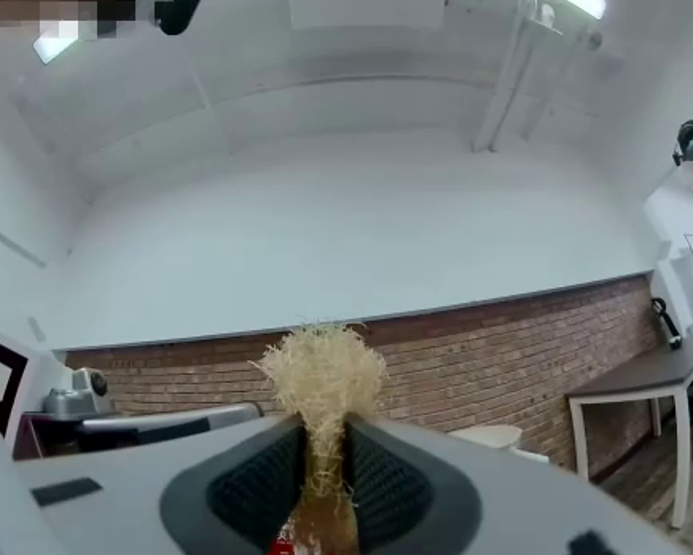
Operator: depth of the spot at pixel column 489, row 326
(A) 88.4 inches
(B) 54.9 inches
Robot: (B) 54.9 inches
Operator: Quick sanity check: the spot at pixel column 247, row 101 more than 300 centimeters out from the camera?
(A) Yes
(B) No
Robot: (B) No
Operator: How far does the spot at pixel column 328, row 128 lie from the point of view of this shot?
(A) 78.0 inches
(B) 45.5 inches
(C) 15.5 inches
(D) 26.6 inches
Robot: (A) 78.0 inches
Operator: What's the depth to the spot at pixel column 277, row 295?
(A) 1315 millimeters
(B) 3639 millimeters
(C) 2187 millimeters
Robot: (A) 1315 millimeters
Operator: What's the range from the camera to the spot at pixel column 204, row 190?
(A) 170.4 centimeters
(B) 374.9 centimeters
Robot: (A) 170.4 centimeters
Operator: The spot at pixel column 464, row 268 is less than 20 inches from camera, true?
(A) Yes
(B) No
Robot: (B) No
